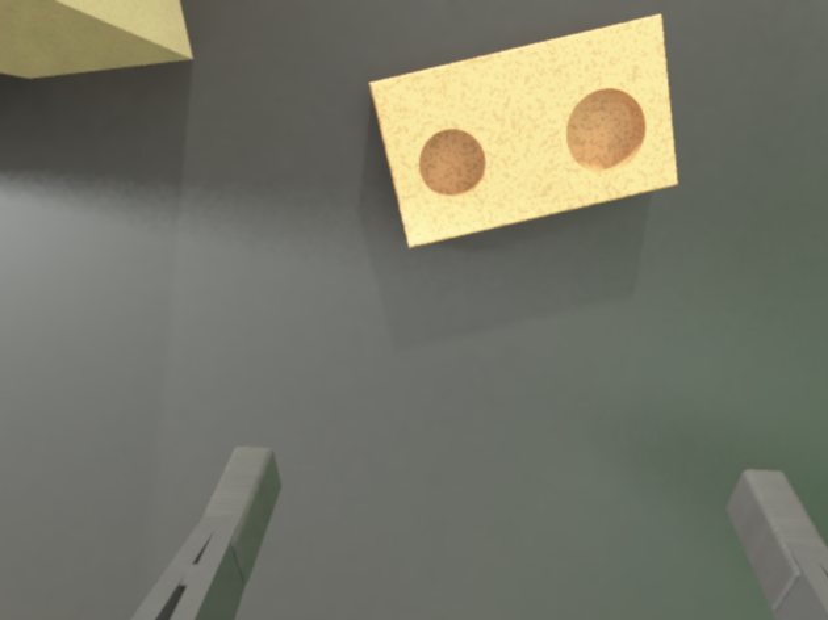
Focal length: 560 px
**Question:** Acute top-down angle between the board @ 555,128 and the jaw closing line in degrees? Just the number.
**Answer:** 14

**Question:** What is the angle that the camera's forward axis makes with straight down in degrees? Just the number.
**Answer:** 16

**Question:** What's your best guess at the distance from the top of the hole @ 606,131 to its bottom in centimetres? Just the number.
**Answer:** 0.9

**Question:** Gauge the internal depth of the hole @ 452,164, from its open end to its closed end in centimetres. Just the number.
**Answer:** 1.0

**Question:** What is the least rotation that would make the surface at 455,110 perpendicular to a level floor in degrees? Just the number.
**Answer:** 90

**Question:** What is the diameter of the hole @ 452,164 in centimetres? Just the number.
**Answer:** 1.8

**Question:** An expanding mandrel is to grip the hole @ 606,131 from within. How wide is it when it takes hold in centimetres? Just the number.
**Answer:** 2.2

